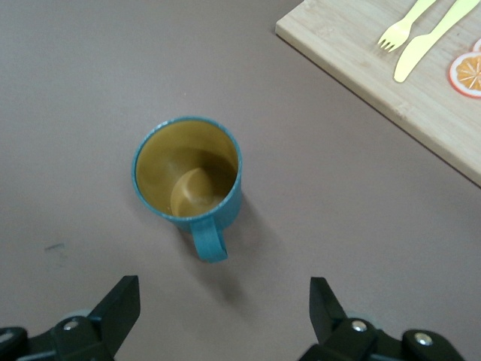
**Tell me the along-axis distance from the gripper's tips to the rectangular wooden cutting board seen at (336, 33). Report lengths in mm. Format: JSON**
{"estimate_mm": 213}

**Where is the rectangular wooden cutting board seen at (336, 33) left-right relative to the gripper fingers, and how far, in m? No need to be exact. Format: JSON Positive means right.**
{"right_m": 0.12}

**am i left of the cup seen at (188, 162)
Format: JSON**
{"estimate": false}

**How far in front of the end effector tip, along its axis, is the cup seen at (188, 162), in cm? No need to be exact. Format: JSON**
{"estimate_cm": 14}

